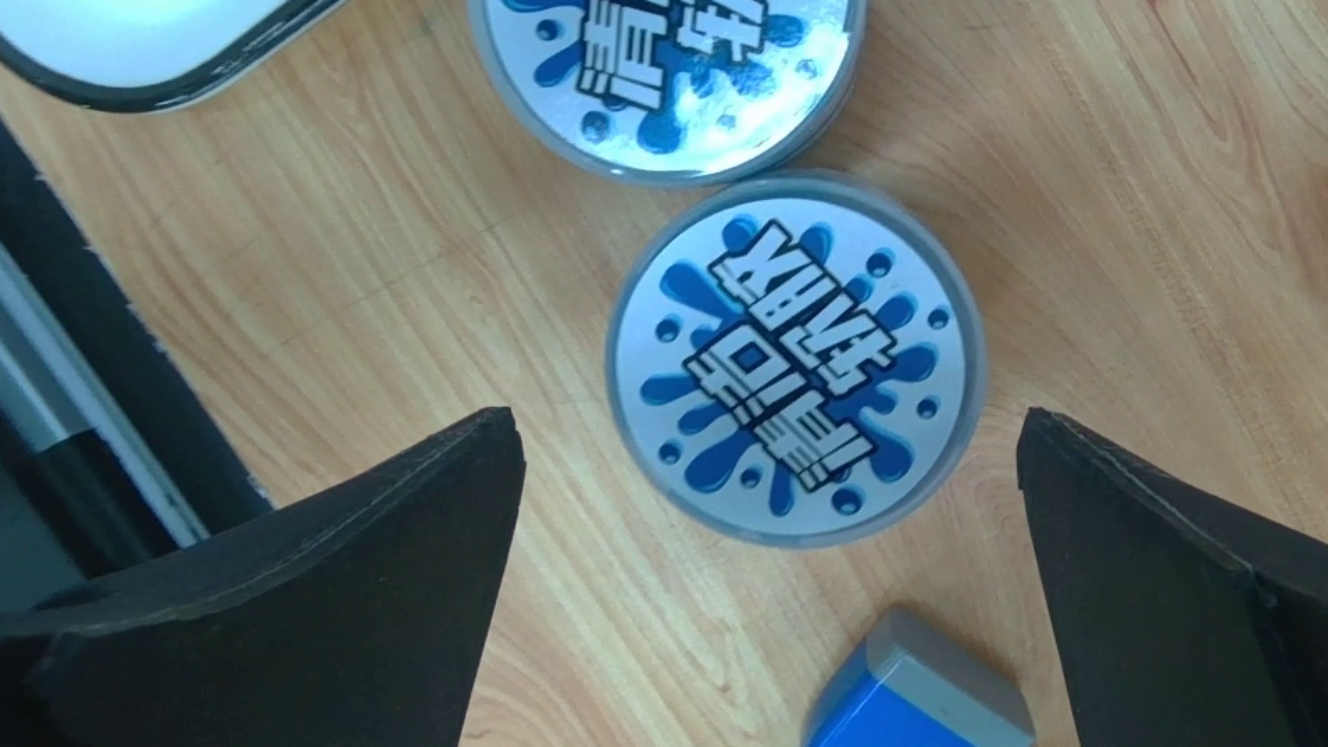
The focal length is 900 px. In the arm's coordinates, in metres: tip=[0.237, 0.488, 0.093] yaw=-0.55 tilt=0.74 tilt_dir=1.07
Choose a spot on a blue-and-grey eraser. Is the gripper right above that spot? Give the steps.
Blue-and-grey eraser: at (917, 728)
Spot straight below the gripper: (768, 423)
Error right in the image ≈ 0.032 m
Error up in the image ≈ -0.088 m
Image right, in the arm's axes = (cos(yaw), sin(yaw)) = (cos(-0.55), sin(-0.55)) = (0.853, -0.523)
Image up, in the arm's axes = (-sin(yaw), cos(yaw)) = (0.523, 0.853)
Move = error right × image right + error up × image up = 0.032 × (0.853, -0.523) + (-0.088) × (0.523, 0.853) = (-0.019, -0.092) m
Goal = tip + move = (0.237, 0.488) + (-0.019, -0.092) = (0.218, 0.396) m
Distance to move = √((-0.019)² + (-0.092)²) = 0.094 m
Lined up (within 0.02 m)? 0.094 ≥ 0.02, so no
